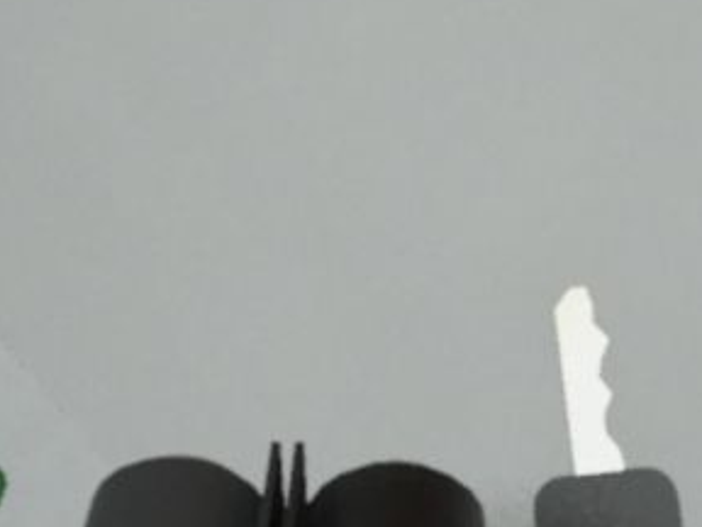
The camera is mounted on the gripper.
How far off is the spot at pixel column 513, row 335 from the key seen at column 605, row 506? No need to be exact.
3 cm

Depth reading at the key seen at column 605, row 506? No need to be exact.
I'd say 21 cm.

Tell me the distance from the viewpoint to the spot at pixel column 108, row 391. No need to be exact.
It's about 23 cm away.

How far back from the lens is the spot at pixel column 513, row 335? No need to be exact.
22 cm from the camera.

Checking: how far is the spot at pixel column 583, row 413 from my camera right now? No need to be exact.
21 cm.

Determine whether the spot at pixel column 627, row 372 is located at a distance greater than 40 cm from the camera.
no

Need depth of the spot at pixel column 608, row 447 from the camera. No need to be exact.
About 21 cm.

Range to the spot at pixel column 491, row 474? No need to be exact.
Close to 21 cm.

